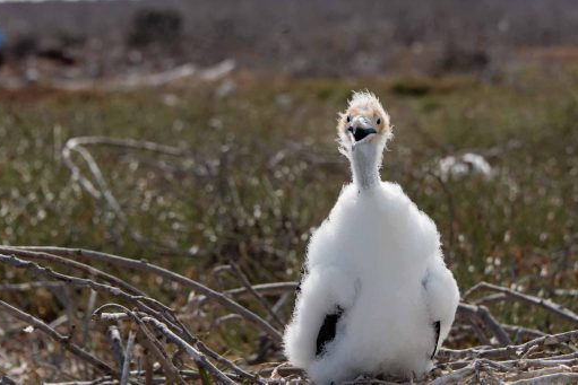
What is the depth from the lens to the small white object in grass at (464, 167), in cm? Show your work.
Edges: (437, 168), (490, 165)
Actual size across the line of sight ≈ 30.4 cm
Size in pixels = √((490 - 437)² + (168 - 165)²) = 53 px
Focal length ≈ 1100 px
Depth = focal length × actual size / size in pixels = 1100 × 30.4 / 53 = 630.9 cm
